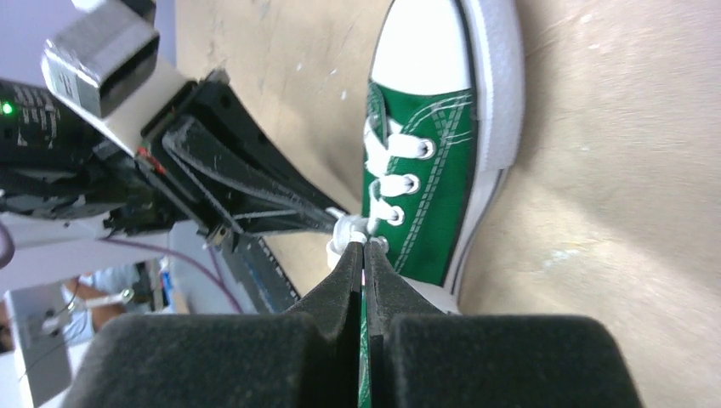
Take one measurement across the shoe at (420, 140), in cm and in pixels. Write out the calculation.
Physical size ≈ 7.8 cm
Opposite edges: (364, 127), (512, 163)
Apparent size = √((512 - 364)² + (163 - 127)²) = 152 px
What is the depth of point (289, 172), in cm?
24.2
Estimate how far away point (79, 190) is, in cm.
26.6
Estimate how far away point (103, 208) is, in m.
0.301
